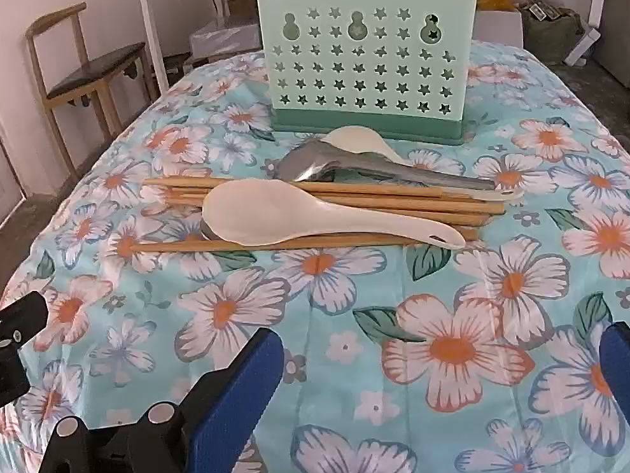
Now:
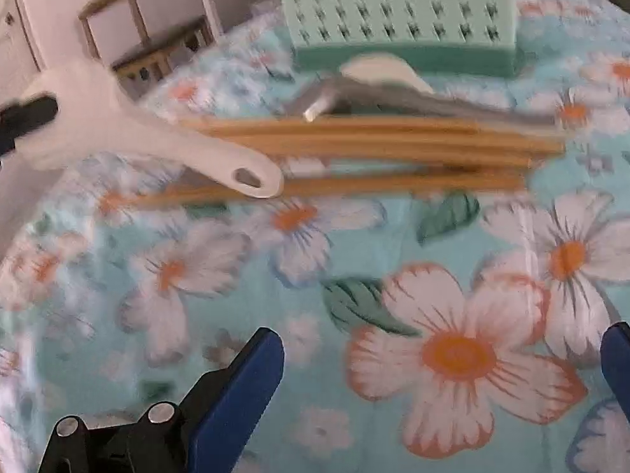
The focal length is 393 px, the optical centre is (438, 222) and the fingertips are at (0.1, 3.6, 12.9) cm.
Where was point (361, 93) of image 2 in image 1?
[343, 160]
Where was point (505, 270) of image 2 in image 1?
[473, 295]
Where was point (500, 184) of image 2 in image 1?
[461, 236]
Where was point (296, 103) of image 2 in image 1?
[285, 164]
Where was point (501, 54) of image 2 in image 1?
[451, 125]
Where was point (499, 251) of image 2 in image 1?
[469, 284]
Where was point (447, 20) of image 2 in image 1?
[409, 97]
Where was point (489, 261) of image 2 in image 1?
[463, 291]
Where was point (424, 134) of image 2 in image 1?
[400, 198]
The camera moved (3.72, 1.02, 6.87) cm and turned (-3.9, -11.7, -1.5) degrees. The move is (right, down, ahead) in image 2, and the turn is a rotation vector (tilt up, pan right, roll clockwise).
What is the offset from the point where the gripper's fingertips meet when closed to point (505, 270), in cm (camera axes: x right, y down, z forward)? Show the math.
Match in image 1: (473, 295)
Lens distortion: small
Corrected for the turn = (473, 295) rotated by (3.9, 11.7, 1.5) degrees = (554, 272)
Parallax in x = 554 - 505 = 49 px
Pixels from centre = 554 - 438 = 116 px
Depth = (focal length * move right - pixels from centre * move ahead) / parallax = (393 * 3.72 - 116 * 6.87) / 49 = (1461.96 - 796.92) / 49 = 665.04 / 49 = 13.6 cm
Right of the camera = (x - centre x) * depth / focal length = (505 - 438) * 13.6 / 393 = 2.3 cm
Down from the camera = (y - centre y) * depth / focal length = (270 - 222) * 13.6 / 393 = 1.7 cm
From the fingertips = (right, down, depth) - fingertips = (2.3, 1.7, 13.6) - (0.1, 3.6, 12.9) = (2.2, -1.9, 0.7) cm
Would the fingertips close on that exact spot? maybe
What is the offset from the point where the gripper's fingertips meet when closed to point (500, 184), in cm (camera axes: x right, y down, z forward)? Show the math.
Match in image 1: (461, 236)
Lens distortion: small
Corrected for the turn = (461, 236) rotated by (3.9, 11.7, 1.5) degrees = (544, 211)
Parallax in x = 544 - 500 = 44 px
Pixels from centre = 544 - 438 = 106 px
Depth = (focal length * move right - pixels from centre * move ahead) / parallax = (393 * 3.72 - 106 * 6.87) / 44 = (1461.96 - 728.22) / 44 = 733.74 / 44 = 16.7 cm
Right of the camera = (x - centre x) * depth / focal length = (500 - 438) * 16.7 / 393 = 2.6 cm
Down from the camera = (y - centre y) * depth / focal length = (184 - 222) * 16.7 / 393 = -1.6 cm
From the fingertips = (right, down, depth) - fingertips = (2.6, -1.6, 16.7) - (0.1, 3.6, 12.9) = (2.5, -5.2, 3.8) cm
Would the fingertips close on that exact spot? no
